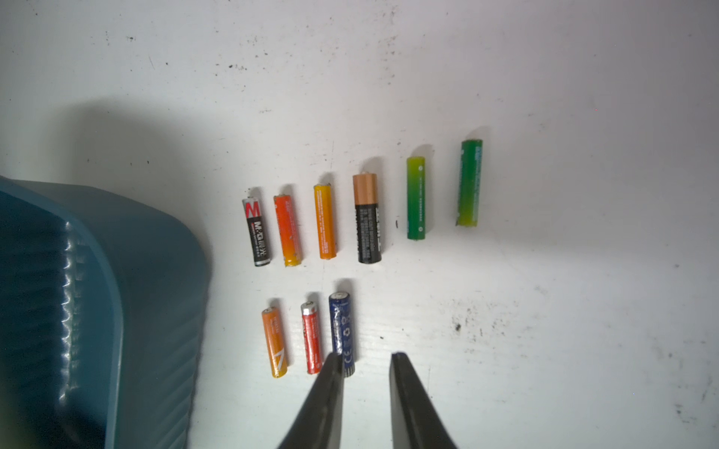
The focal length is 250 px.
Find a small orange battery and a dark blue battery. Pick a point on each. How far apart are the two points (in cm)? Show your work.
Small orange battery: pixel (270, 314), depth ≈ 16.8 cm
Dark blue battery: pixel (340, 311), depth ≈ 15.3 cm
Gap across the image ≈ 4.8 cm
Depth gap = 16.8 − 15.3 = 1.5 cm
Distance = √(gap across the image² + depth gap²) = √(4.8² + 1.5²) = 5.0 cm
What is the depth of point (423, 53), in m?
0.138
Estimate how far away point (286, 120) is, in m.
0.159
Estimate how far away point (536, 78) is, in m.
0.127
